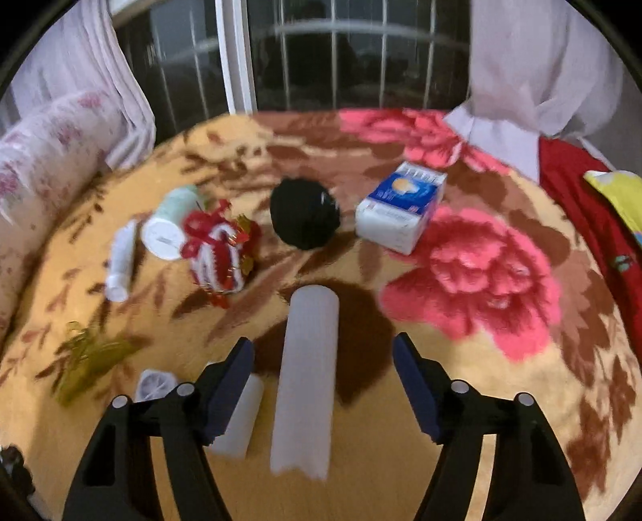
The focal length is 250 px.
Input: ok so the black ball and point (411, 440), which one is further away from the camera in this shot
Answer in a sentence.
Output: Comparing the black ball with point (411, 440), the object at greater depth is the black ball.
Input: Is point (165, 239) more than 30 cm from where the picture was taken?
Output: no
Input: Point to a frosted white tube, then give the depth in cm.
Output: (309, 373), 12.2 cm
